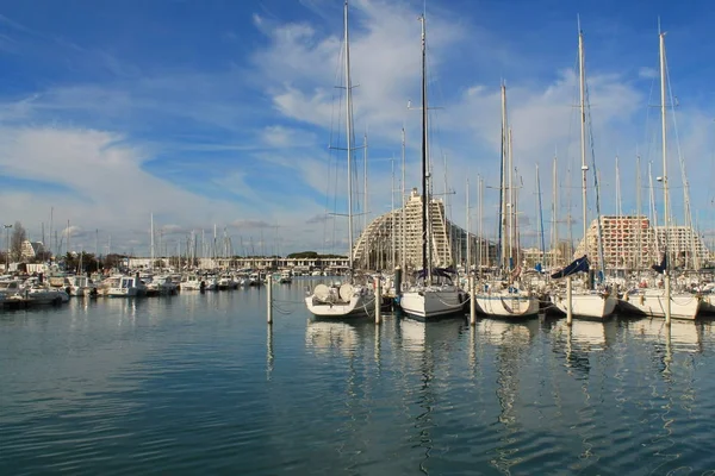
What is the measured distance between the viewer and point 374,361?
77.0 feet

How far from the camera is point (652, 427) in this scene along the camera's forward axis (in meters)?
14.0

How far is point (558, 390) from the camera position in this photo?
17.9 metres

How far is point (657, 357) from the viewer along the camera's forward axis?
2377cm

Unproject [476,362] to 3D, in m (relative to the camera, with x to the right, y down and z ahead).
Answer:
(4.55, 4.78, 23.03)

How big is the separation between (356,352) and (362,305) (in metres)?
13.0

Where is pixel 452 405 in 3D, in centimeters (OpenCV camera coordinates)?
(256, 452, 1619)

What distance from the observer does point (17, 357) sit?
2511cm

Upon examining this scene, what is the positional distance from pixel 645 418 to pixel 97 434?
13022 millimetres

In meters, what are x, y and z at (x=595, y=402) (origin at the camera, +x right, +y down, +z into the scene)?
(6.50, 4.51, 16.39)

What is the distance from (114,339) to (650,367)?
999 inches

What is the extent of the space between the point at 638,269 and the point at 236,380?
157ft

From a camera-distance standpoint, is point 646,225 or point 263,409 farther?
point 646,225

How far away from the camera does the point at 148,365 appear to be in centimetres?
2294

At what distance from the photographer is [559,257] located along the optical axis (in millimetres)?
72500

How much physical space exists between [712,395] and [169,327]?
99.6 feet

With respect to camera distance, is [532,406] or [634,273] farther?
[634,273]

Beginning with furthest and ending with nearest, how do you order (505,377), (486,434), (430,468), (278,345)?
(278,345)
(505,377)
(486,434)
(430,468)

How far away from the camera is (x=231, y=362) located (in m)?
23.6

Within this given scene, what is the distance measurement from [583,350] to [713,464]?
48.3 ft

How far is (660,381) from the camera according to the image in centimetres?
1917

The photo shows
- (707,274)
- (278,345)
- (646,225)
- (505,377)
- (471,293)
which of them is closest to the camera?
(505,377)

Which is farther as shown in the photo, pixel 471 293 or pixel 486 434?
pixel 471 293
